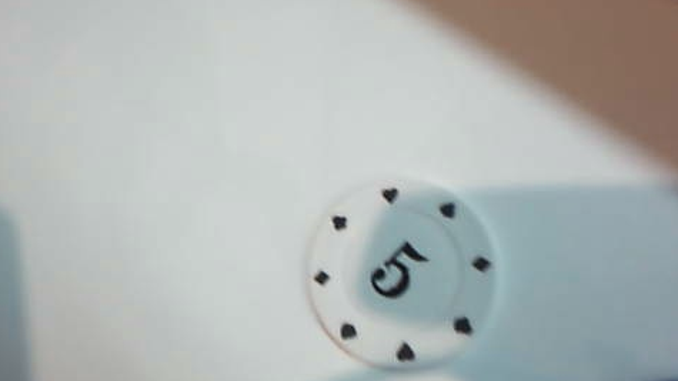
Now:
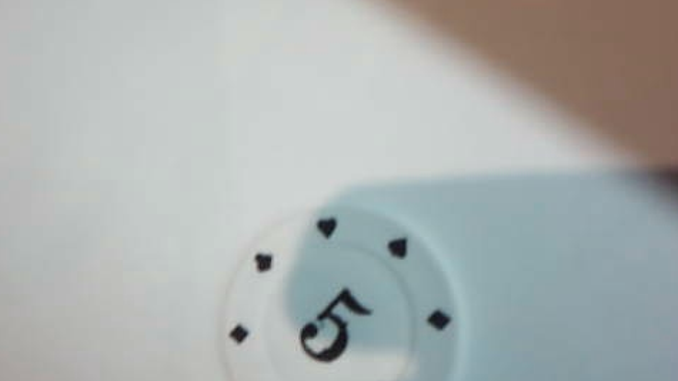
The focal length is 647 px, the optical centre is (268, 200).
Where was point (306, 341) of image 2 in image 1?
[376, 282]
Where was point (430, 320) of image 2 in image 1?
[474, 264]
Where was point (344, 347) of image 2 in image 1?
[407, 286]
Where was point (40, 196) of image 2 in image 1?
[150, 173]
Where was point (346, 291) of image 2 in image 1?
[407, 244]
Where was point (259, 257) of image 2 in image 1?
[336, 219]
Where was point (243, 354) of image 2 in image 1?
[325, 294]
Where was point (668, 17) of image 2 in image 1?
[659, 32]
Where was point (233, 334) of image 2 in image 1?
[317, 278]
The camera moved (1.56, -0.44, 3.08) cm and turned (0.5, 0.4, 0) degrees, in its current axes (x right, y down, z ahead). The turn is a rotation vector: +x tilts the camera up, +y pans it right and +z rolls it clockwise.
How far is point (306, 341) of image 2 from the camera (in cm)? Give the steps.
In image 1: (376, 282)
Lens distortion: small
Without the rotation = (376, 282) rotated by (-0.5, -0.4, 0) degrees = (371, 288)
Parallax in x = 371 - 306 = 65 px
Pixels from centre = 371 - 268 = 103 px
Depth = (focal length * move right - pixels from centre * move ahead) / parallax = (647 * 1.56 - 103 * 3.08) / 65 = (1009.32 - 317.24) / 65 = 692.08 / 65 = 10.6 cm
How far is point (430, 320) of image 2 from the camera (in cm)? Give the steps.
In image 1: (474, 264)
Lens distortion: small
Without the rotation = (474, 264) rotated by (-0.5, -0.4, 0) degrees = (469, 270)
Parallax in y = 270 - 320 = -50 px
Pixels from centre = 270 - 200 = 70 px
Depth = (focal length * move down - pixels from centre * move ahead) / parallax = (647 * (-0.44) - 70 * 3.08) / (-50) = (-284.68 - 215.6) / (-50) = -500.28 / (-50) = 10.0 cm
